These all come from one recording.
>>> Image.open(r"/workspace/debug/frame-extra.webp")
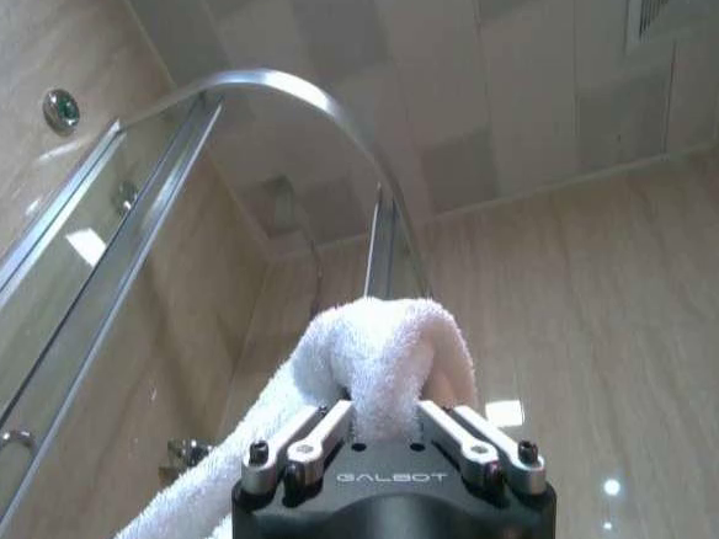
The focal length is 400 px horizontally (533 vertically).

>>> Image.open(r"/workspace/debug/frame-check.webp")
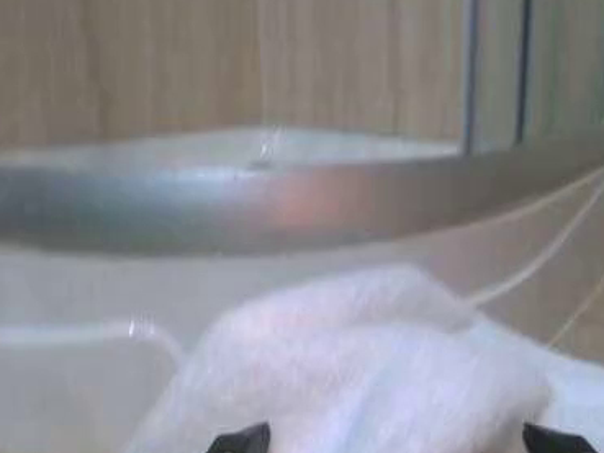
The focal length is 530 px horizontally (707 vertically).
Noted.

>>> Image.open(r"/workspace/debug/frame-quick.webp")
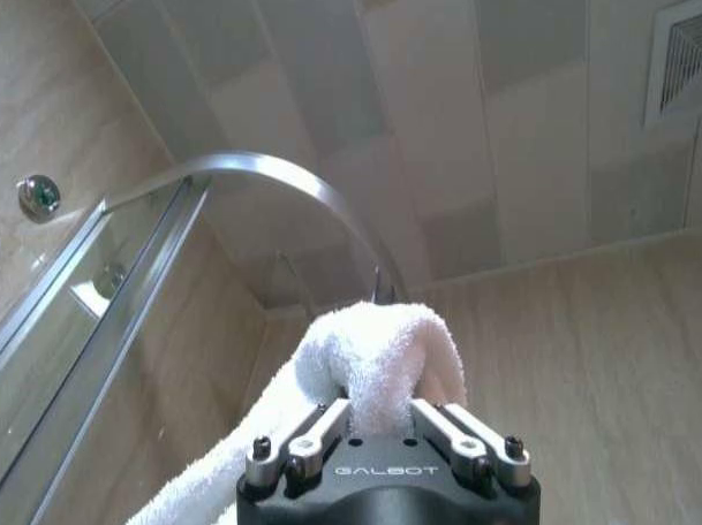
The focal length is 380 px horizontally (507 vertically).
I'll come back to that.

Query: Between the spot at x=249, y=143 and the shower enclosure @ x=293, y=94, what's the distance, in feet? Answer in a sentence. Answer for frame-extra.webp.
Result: The 3D distance between the spot at x=249, y=143 and the shower enclosure @ x=293, y=94 comes to 2 feet.
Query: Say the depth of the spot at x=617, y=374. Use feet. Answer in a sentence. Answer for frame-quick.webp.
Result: The camera is separated from the spot at x=617, y=374 by 4 feet.
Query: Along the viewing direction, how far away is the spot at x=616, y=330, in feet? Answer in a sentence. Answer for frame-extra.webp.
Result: The distance between the camera and the spot at x=616, y=330 comes out to 4 feet.
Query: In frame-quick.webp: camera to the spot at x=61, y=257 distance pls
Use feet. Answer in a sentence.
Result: The picture puts the spot at x=61, y=257 at a depth of 4 feet.
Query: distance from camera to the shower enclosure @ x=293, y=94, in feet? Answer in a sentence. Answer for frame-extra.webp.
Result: The distance between the lens and the shower enclosure @ x=293, y=94 is 4 feet.
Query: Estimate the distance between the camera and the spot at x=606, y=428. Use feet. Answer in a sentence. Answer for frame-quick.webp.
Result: The spot at x=606, y=428 is at a depth of 4 feet.
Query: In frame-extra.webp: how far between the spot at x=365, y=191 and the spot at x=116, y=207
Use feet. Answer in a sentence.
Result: Taking depth into account, the spot at x=365, y=191 and the spot at x=116, y=207 are 3 feet apart.
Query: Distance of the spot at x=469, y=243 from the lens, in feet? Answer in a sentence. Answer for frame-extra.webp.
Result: Seen from the camera, the spot at x=469, y=243 lies at a depth of 6 feet.
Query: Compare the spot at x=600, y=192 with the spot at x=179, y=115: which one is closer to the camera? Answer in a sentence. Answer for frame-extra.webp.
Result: Comparing the spot at x=600, y=192 and the spot at x=179, y=115, the smaller distance from the camera belongs to the spot at x=179, y=115.
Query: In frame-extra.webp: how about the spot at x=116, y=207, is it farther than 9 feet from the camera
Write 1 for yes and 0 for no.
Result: 0
